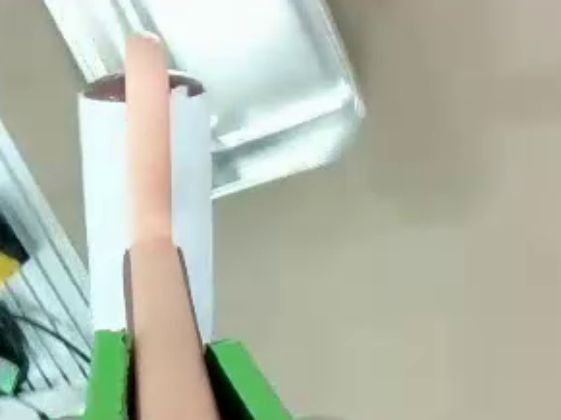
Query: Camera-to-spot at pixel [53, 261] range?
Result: Depth: 678 mm.
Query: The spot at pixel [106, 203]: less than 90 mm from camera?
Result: no
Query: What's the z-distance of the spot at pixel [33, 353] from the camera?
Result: Depth: 745 mm.
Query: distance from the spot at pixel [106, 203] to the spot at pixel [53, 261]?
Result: Looks like 506 mm.
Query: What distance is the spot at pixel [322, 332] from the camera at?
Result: Close to 452 mm.
